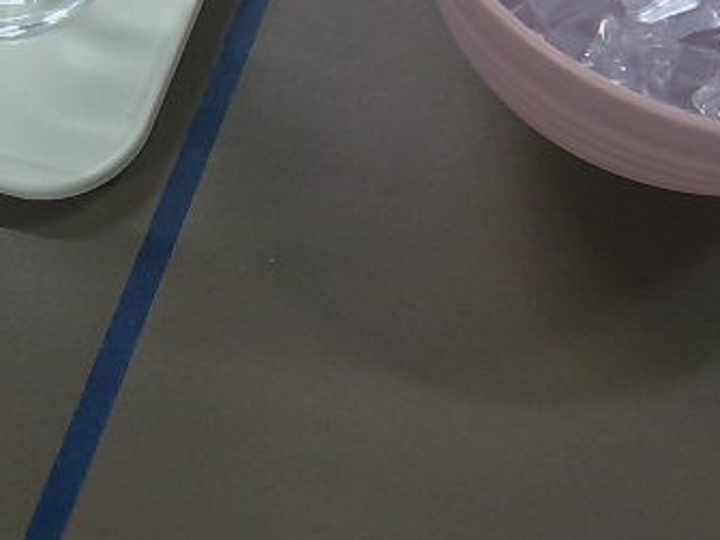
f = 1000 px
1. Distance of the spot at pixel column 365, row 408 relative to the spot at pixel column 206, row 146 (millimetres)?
Approximately 102 mm
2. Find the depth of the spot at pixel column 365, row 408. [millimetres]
Approximately 299 mm
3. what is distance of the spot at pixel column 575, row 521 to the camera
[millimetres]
Approximately 289 mm
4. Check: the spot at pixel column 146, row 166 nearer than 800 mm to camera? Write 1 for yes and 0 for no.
1
